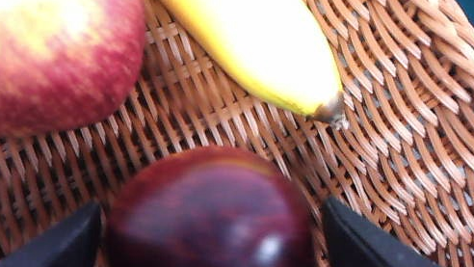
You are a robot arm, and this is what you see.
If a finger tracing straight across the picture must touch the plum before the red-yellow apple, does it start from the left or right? right
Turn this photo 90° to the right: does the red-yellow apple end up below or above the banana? above
